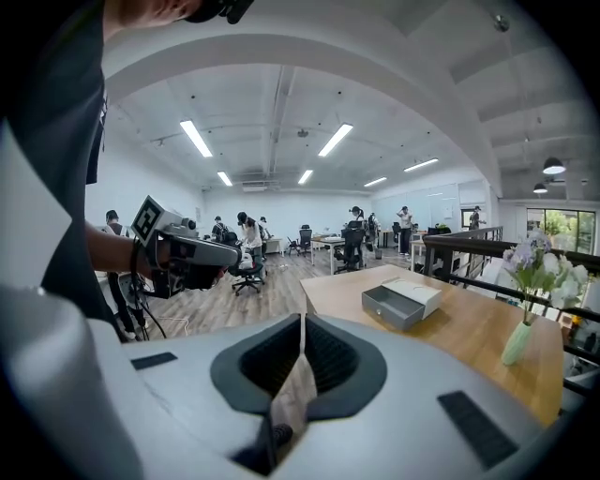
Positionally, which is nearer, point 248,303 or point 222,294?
point 248,303

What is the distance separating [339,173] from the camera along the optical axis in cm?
566.3

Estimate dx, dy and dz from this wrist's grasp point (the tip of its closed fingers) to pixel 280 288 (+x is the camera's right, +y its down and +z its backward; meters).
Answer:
(-0.391, 0.808, -2.541)

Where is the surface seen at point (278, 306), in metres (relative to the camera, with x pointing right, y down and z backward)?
(-0.337, 0.934, -2.007)

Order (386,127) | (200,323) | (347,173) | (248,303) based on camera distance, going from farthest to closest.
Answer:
1. (347,173)
2. (386,127)
3. (248,303)
4. (200,323)

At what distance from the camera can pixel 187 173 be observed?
11.504 feet

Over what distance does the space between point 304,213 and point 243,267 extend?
3899 mm

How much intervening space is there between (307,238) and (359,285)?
4.697m

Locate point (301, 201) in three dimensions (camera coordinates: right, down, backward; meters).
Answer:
(-0.003, -1.760, -5.735)

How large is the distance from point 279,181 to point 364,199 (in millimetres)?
3889

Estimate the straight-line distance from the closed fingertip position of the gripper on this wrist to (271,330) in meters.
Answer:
0.032

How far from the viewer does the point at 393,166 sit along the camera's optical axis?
4729 mm

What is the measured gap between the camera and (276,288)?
2660mm

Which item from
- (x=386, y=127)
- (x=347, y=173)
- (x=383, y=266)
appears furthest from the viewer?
(x=347, y=173)

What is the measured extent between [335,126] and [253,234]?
125.53 inches

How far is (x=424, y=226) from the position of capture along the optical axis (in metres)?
4.159

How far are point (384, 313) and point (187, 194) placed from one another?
549.1 cm

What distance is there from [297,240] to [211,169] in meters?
4.075

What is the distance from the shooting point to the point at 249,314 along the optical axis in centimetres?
178.6

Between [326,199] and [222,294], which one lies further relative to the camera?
[326,199]

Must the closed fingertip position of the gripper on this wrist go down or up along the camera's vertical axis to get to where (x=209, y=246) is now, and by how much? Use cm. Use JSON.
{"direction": "up", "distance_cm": 4.9}

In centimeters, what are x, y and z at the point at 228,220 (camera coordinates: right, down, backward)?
(-290.6, -90.6, -524.1)

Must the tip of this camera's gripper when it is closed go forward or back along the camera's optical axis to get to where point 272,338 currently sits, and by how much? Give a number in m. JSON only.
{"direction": "back", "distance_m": 0.038}

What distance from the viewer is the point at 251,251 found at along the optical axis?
2635 millimetres

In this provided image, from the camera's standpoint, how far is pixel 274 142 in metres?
3.308

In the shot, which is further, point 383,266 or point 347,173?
point 347,173

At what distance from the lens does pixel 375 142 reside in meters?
3.355
